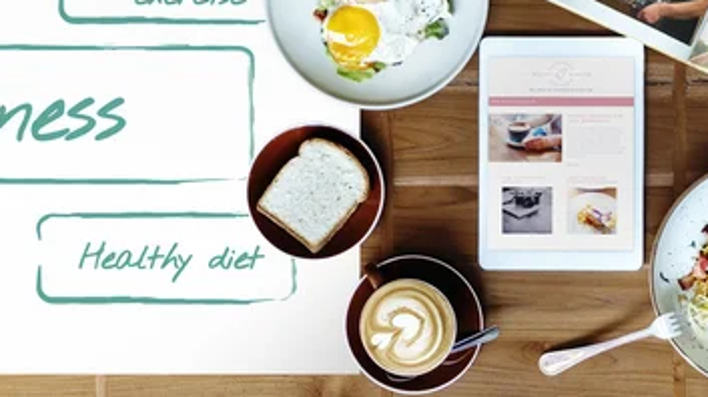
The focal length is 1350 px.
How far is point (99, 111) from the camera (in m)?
1.411
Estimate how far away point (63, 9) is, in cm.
141.5
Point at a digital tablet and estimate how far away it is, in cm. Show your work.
Position in the image: (562, 153)
Edge pixels: (560, 269), (562, 39)
Span in the image = sqrt((562 - 560)^2 + (269 - 39)^2) = 230 px
Physical span: about 23.8 cm
Distance from the camera = focal length * physical span / span in the image = 1350 * 23.8 / 230 = 139.7 cm
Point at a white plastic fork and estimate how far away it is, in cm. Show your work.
Position in the image: (594, 349)
Edge pixels: (538, 365), (678, 321)
Span in the image = sqrt((678 - 538)^2 + (365 - 321)^2) = 147 px
Physical span: about 14.8 cm
Distance from the camera = focal length * physical span / span in the image = 1350 * 14.8 / 147 = 135.9 cm
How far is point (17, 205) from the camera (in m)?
1.412
